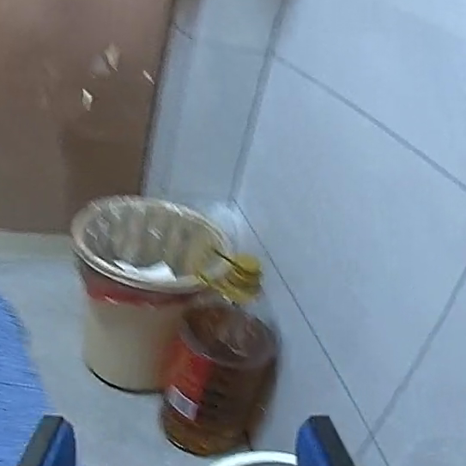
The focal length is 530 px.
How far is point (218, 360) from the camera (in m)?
0.77
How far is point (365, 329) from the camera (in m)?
0.61
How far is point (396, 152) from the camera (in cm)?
54.9
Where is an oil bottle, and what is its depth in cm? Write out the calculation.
Position in the image: (220, 375)
Edge pixels: (173, 345), (275, 364)
Size in the image = √((275 − 173)² + (364 − 345)²) = 104 px
Real size ≈ 15.8 cm
Depth = focal length × real size / size in the image = 530 × 15.8 / 104 = 80.5 cm
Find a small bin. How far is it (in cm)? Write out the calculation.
Position in the image: (124, 239)
Edge pixels: (89, 367), (164, 201)
Size in the image = √((164 − 89)² + (367 − 201)²) = 182 px
Real size ≈ 34.2 cm
Depth = focal length × real size / size in the image = 530 × 34.2 / 182 = 99.6 cm
